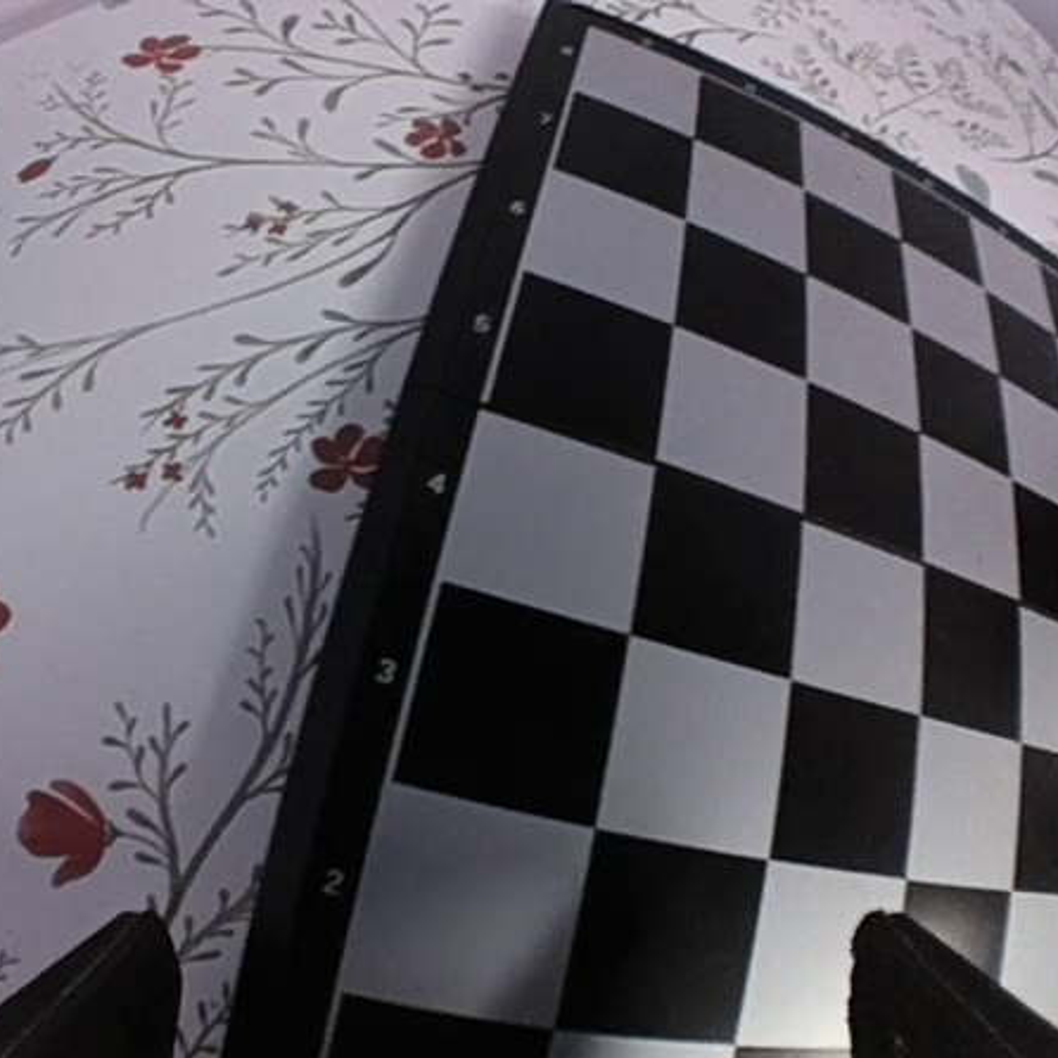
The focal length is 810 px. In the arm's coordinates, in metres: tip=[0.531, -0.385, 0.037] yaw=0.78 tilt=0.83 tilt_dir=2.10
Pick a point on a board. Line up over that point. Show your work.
Board: at (791, 582)
Where the gripper would land: (485, 953)
Gap right in the image ~ 0.056 m
Gap up in the image ~ 0.061 m
Image right, in the arm's axes = (cos(yaw), sin(yaw)) = (cos(0.78), sin(0.78)) = (0.711, 0.703)
Image up, in the arm's axes = (-sin(yaw), cos(yaw)) = (-0.703, 0.711)
Move = gap right * image right + gap up * image up = 0.056 * (0.711, 0.703) + 0.061 * (-0.703, 0.711) = (-0.003, 0.083) m
New position = tip + move = (0.531, -0.385) + (-0.003, 0.083) = (0.528, -0.302) m
Length of the move = sqrt((-0.003)**2 + 0.083**2) = 0.083 m
Lined up before the move (within 0.02 m)? 0.083 >= 0.02, so no
